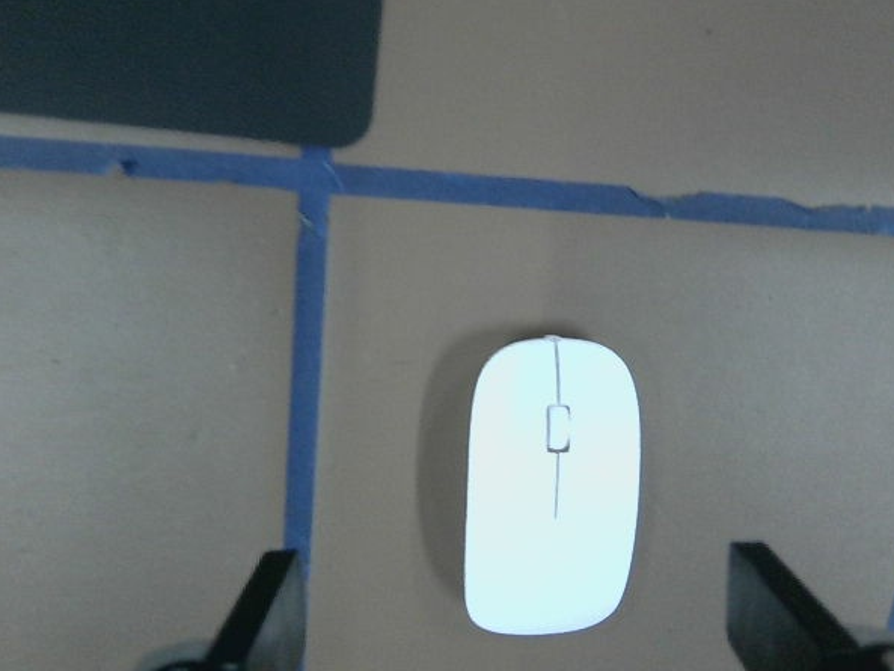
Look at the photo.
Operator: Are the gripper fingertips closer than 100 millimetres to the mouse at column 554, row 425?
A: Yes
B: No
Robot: A
